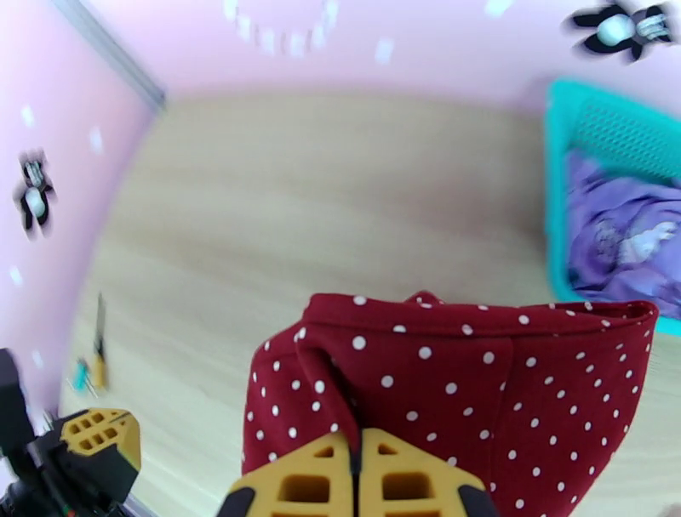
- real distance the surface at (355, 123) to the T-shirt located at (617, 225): 0.368 meters
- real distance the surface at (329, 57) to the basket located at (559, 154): 0.340 meters
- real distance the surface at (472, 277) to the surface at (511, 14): 0.304 meters
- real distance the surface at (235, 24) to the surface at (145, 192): 0.319 meters
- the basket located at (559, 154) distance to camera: 0.275 meters
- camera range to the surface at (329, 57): 0.442 meters
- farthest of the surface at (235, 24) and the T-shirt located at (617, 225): the surface at (235, 24)
